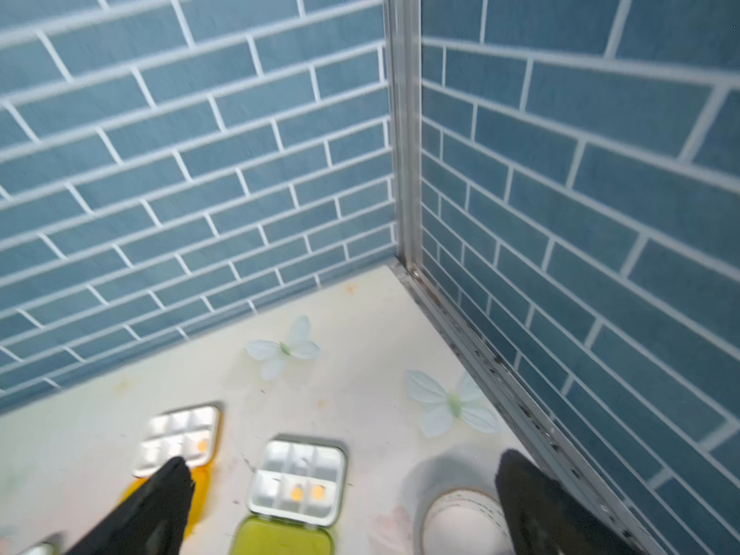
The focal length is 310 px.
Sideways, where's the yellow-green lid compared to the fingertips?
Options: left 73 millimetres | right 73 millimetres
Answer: left 73 millimetres
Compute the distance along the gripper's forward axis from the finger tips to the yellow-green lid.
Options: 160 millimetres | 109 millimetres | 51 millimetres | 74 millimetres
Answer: 109 millimetres
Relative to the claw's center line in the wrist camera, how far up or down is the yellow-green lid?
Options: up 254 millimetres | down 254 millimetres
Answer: down 254 millimetres
